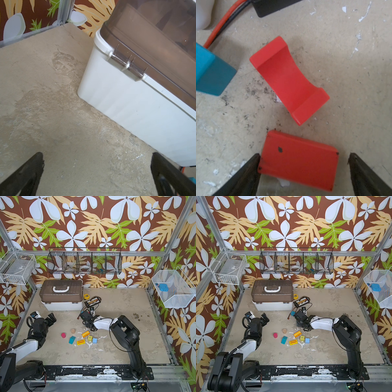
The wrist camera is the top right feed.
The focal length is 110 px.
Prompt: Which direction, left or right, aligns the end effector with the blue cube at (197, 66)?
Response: Left

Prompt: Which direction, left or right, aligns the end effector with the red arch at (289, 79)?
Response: Left

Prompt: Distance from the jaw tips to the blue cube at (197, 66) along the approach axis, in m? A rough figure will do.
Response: Approximately 0.02 m

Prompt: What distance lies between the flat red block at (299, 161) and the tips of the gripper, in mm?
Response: Approximately 11 mm

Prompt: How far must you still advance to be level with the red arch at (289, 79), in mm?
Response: Approximately 32 mm

